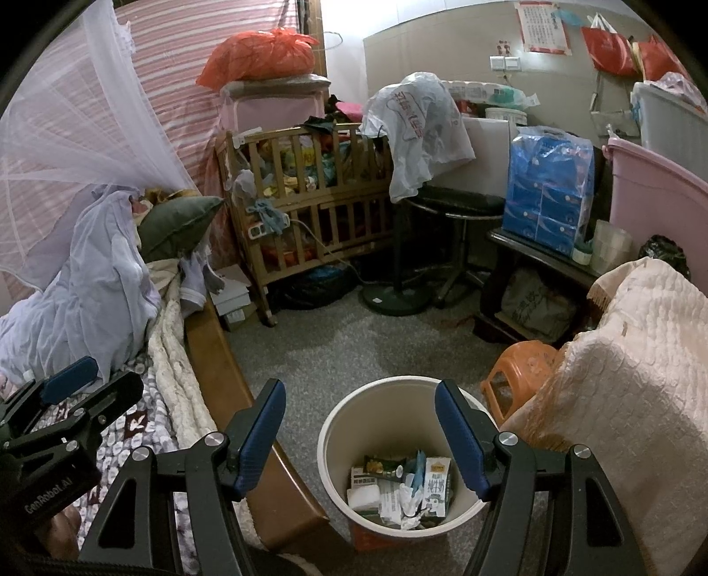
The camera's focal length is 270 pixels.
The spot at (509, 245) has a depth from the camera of 75.2 cm.
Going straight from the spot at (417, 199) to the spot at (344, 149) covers 38.9 cm.
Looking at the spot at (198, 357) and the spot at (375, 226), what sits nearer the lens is the spot at (198, 357).
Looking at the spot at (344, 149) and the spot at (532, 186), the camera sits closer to the spot at (532, 186).
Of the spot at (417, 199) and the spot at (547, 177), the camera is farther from the spot at (417, 199).
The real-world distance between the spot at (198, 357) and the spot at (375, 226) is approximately 108.9 cm.
